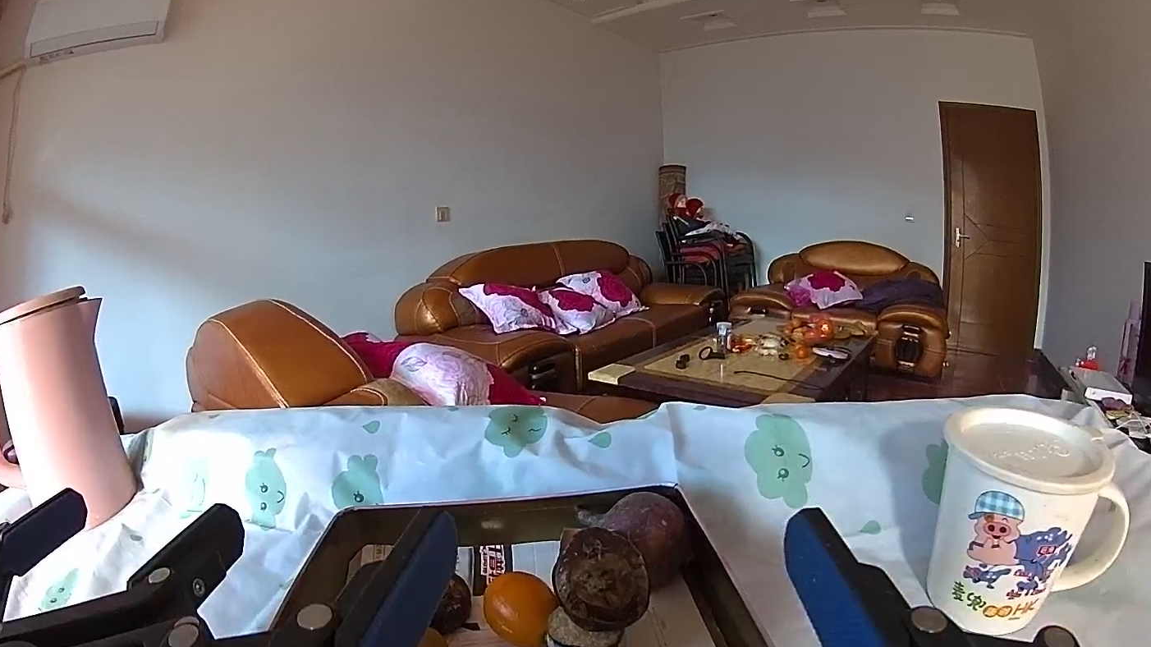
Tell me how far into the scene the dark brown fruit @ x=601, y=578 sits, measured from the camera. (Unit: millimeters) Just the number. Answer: 184
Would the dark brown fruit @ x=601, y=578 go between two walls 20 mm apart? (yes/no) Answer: no
